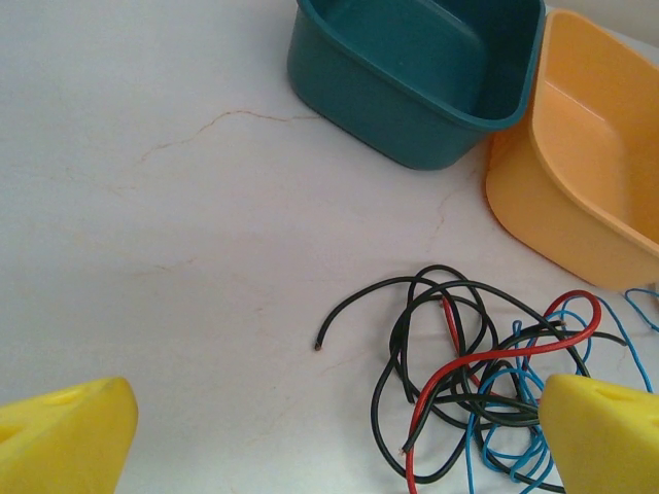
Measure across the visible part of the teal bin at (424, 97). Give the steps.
Real size: about 16.1 cm
Opposite edges: (291, 84), (531, 84)
Size in the image = 531 - 291 = 240 px
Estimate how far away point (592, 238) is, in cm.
25.4
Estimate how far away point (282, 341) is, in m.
0.201
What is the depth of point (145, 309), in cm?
18.5
